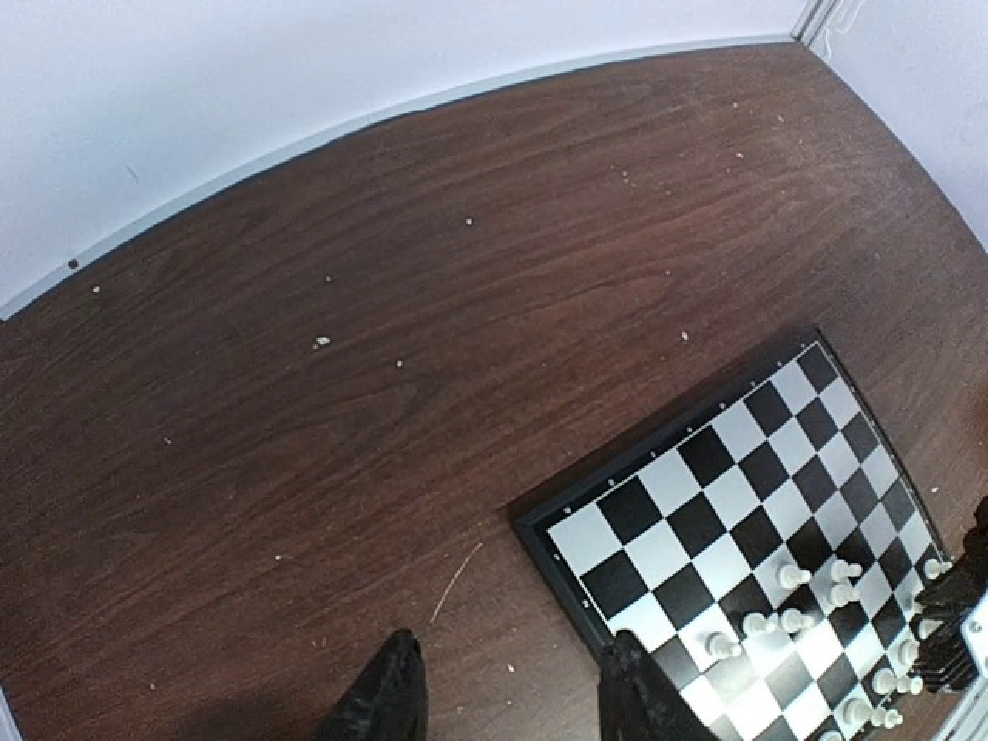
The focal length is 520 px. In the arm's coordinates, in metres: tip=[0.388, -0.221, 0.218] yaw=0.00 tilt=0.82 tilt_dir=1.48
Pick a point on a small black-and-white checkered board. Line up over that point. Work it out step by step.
Small black-and-white checkered board: at (667, 547)
Where the gripper would land: (480, 612)
Error right in the image ≈ 0.110 m
Error up in the image ≈ 0.036 m
Image right, in the arm's axes = (cos(yaw), sin(yaw)) = (cos(0.00), sin(0.00)) = (1.000, 0.000)
Image up, in the arm's axes = (-sin(yaw), cos(yaw)) = (0.000, 1.000)
Move = error right × image right + error up × image up = 0.110 × (1.000, 0.000) + 0.036 × (0.000, 1.000) = (0.110, 0.036) m
Goal = tip + move = (0.388, -0.221) + (0.110, 0.036) = (0.498, -0.185) m
Distance to move = √(0.110² + 0.036²) = 0.116 m
Already lined up (within 0.02 m)? 0.116 ≥ 0.02, so no
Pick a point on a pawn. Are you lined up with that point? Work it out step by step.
Pawn: at (791, 575)
Where the gripper would land: (480, 612)
Error right in the image ≈ 0.197 m
Error up in the image ≈ 0.011 m
Image right, in the arm's axes = (cos(yaw), sin(yaw)) = (cos(0.00), sin(0.00)) = (1.000, 0.000)
Image up, in the arm's axes = (-sin(yaw), cos(yaw)) = (0.000, 1.000)
Move = error right × image right + error up × image up = 0.197 × (1.000, 0.000) + 0.011 × (0.000, 1.000) = (0.197, 0.011) m
Goal = tip + move = (0.388, -0.221) + (0.197, 0.011) = (0.585, -0.210) m
Distance to move = √(0.197² + 0.011²) = 0.197 m
Lined up (within 0.02 m)? 0.197 ≥ 0.02, so no
